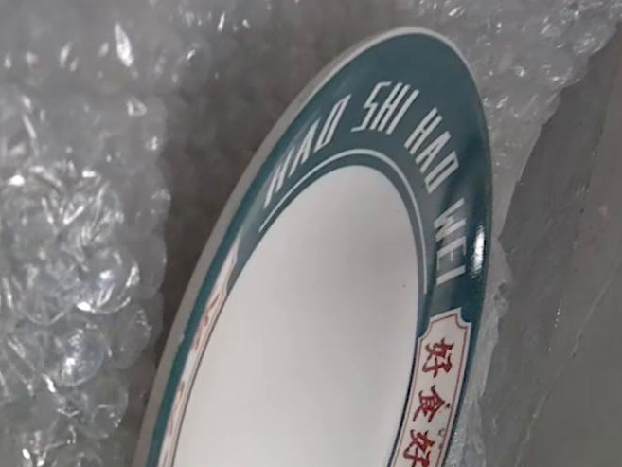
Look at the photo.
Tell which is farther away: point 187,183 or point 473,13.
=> point 473,13
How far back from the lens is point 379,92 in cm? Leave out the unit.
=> 14.7
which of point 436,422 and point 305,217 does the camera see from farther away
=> point 436,422
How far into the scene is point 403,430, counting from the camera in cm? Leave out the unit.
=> 25.1
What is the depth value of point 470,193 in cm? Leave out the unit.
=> 22.5
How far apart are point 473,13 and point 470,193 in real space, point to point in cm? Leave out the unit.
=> 4.9
